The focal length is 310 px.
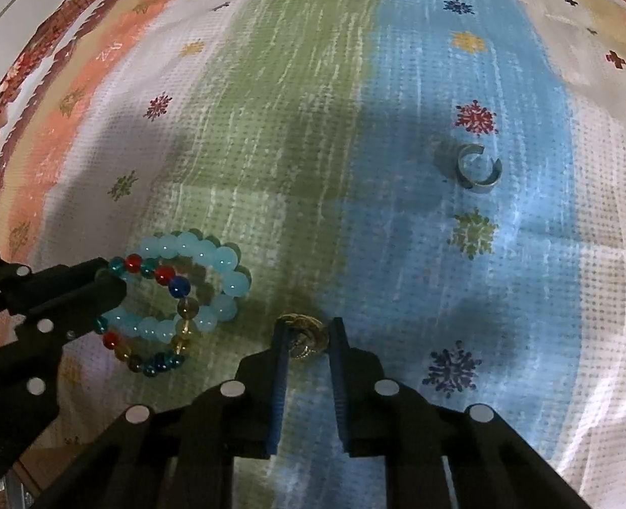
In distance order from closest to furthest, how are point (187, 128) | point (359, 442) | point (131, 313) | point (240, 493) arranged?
1. point (359, 442)
2. point (240, 493)
3. point (131, 313)
4. point (187, 128)

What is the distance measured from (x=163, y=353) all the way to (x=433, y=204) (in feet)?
0.454

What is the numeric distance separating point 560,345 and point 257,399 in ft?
0.400

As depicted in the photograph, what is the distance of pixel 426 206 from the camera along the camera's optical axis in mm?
124

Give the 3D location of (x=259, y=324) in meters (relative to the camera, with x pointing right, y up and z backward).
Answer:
(-0.022, -0.029, -0.126)

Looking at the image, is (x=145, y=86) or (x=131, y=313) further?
(x=145, y=86)

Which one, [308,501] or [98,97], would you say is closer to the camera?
[308,501]

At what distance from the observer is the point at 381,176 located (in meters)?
0.131

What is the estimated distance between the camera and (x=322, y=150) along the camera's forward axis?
14.0 cm

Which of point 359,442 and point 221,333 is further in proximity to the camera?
point 221,333

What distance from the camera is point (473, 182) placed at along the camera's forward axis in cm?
12.1

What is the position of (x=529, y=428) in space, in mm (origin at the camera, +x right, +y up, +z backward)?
(91, -72, -90)

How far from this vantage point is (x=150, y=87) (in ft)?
0.587

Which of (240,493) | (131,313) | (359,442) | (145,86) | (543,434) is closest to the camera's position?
(359,442)

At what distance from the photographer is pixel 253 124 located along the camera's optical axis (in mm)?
151

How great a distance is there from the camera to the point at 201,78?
17.1cm

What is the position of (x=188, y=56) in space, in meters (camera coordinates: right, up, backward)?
(-0.092, 0.147, -0.181)

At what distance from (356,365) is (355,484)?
61 mm

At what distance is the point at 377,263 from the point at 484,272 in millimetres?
45

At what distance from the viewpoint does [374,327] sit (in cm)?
11.7

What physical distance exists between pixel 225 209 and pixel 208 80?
0.098m

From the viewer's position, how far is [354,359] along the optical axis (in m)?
0.093
